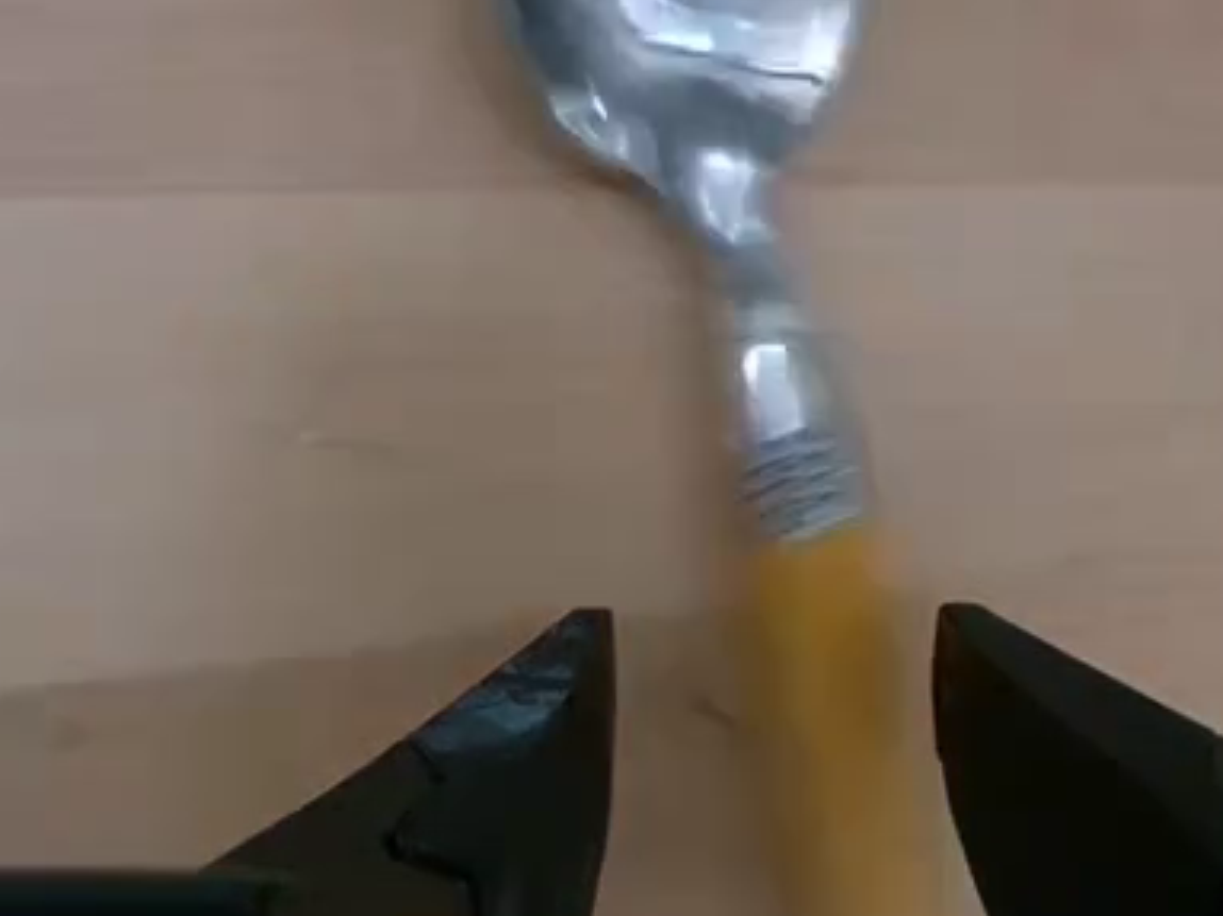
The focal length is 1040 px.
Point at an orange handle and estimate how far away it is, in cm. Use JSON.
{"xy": [860, 847], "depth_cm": 11.5}
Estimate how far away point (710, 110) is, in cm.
10.3
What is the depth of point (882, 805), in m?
0.115
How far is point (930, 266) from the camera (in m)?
0.115
